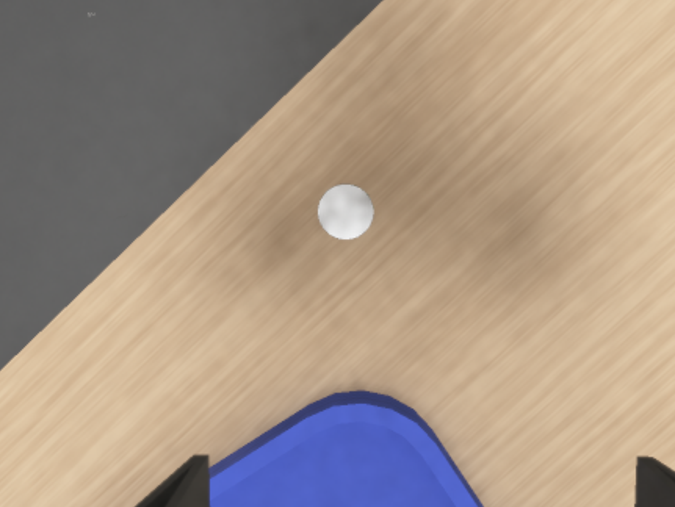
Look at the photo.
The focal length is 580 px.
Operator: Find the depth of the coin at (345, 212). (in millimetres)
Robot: 211 mm
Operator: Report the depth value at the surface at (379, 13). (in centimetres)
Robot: 20.0 cm
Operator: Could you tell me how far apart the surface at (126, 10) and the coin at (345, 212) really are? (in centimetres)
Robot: 10.7 cm
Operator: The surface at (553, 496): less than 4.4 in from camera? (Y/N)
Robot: N
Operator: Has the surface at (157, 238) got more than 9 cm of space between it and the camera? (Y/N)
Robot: Y
